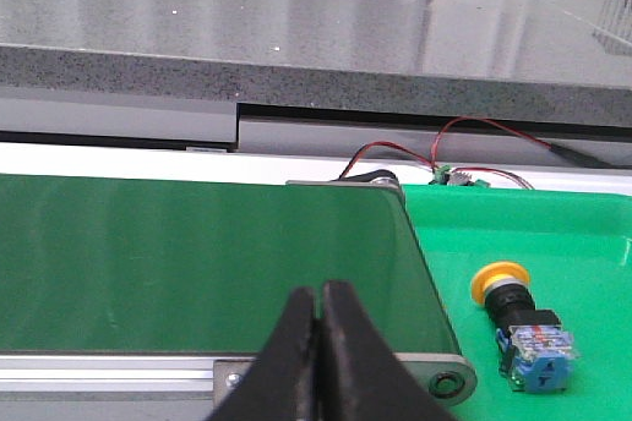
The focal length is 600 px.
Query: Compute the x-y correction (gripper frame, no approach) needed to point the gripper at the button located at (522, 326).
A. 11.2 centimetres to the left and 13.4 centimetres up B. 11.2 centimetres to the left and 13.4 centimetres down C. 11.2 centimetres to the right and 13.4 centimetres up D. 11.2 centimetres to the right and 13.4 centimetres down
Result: D
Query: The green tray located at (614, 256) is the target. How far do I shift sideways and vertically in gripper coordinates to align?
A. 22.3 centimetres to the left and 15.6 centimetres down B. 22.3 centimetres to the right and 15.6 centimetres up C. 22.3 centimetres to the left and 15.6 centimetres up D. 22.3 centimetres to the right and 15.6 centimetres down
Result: D
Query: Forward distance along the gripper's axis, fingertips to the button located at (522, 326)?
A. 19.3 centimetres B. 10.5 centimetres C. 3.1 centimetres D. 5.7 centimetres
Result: A
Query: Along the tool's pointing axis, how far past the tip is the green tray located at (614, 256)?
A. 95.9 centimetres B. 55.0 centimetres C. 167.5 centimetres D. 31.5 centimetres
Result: D
